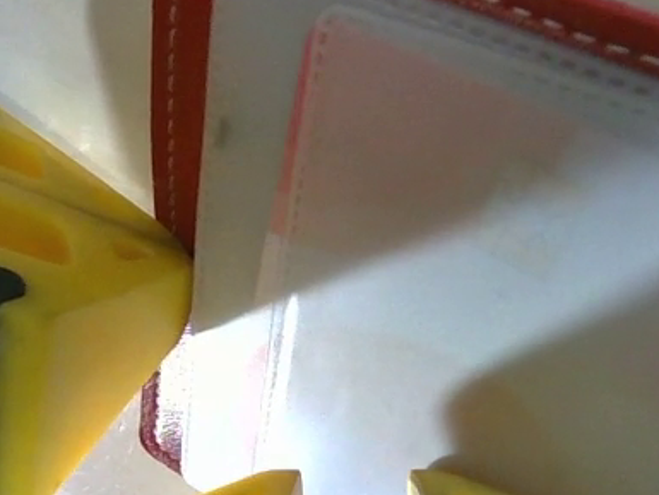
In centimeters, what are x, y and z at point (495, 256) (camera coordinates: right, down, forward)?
(1.8, 0.1, 7.1)

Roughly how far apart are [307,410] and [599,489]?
0.041 m

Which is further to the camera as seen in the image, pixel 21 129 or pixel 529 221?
pixel 21 129

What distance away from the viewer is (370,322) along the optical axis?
0.085m

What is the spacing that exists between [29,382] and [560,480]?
61mm

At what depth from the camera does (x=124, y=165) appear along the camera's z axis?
0.101 meters

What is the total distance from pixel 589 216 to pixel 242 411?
0.065 meters

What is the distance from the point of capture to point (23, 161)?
0.092 m

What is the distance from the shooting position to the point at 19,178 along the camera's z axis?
0.279 ft

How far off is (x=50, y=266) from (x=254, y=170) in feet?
0.085

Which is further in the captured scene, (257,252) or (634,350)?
(257,252)

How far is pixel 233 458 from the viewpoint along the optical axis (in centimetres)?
11.5

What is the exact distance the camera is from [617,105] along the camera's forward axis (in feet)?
0.196

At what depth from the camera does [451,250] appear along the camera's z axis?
2.91 inches

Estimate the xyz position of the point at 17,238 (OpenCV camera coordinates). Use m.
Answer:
(-0.036, -0.001, 0.079)

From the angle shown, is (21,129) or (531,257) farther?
(21,129)

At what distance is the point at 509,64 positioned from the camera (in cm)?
6.3

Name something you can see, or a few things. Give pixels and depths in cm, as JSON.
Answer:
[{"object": "pale pink credit card", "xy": [456, 127], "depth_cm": 6.8}]
